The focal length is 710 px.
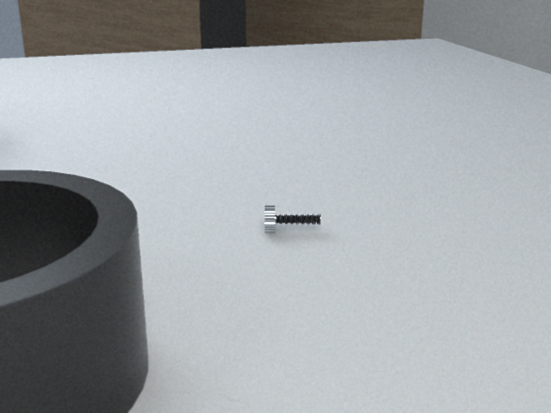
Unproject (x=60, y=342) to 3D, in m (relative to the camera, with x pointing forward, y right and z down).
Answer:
(0.166, -0.050, 0.032)

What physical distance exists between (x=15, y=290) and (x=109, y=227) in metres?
0.037

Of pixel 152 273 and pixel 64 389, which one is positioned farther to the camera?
pixel 152 273

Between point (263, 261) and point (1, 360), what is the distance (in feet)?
0.443

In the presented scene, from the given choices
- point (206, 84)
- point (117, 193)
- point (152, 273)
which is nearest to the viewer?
point (117, 193)

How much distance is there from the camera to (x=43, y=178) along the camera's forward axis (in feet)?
0.746

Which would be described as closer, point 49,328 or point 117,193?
point 49,328

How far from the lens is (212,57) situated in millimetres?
686

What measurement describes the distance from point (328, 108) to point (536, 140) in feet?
0.470

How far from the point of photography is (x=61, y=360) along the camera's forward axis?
168 mm

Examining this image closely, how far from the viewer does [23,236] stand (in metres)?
0.233

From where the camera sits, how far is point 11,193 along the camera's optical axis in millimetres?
227

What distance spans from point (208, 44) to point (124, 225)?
3.405 m

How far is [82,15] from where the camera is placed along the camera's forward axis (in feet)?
15.161

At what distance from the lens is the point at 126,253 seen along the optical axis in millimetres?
184

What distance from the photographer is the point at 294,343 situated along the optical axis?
0.226 m

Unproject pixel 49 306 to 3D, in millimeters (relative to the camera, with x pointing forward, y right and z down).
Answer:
(161, -51, 23)

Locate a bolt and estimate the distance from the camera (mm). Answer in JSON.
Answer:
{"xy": [287, 219], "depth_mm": 302}
